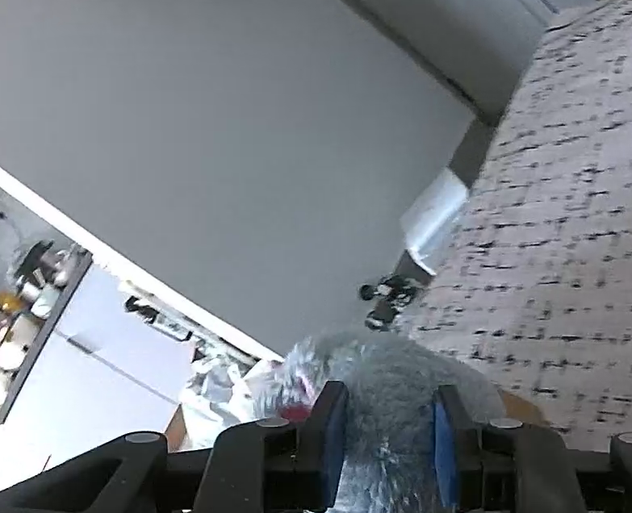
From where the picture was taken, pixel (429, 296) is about 0.56 m away.
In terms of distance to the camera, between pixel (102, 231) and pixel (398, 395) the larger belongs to pixel (102, 231).
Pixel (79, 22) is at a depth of 1.30 m.
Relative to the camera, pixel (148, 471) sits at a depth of 0.08 m.
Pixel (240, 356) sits 1.68 m from the camera.
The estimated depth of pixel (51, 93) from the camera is 1.27 m.
